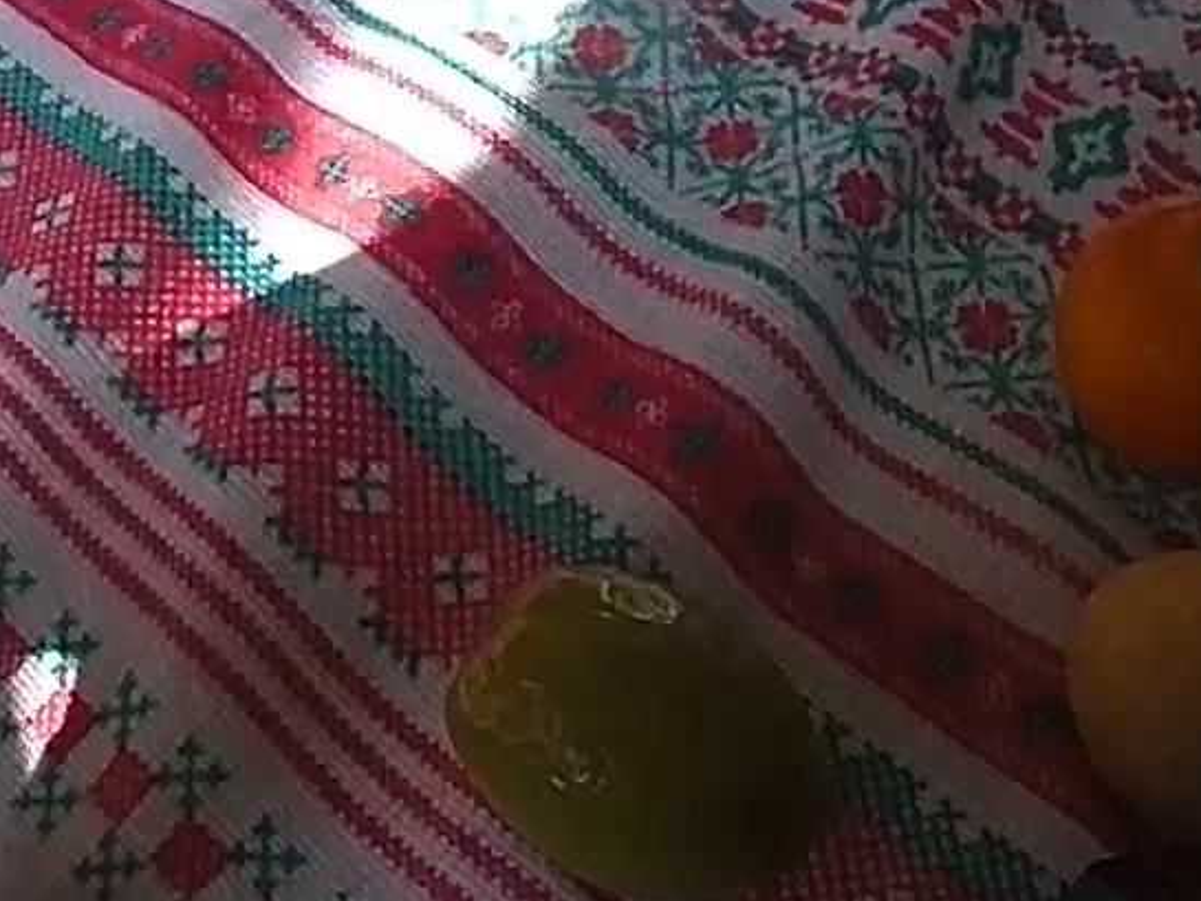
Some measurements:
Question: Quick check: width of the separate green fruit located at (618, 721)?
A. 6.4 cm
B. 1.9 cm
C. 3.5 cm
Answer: C

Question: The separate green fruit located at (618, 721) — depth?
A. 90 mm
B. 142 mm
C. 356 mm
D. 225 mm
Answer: B

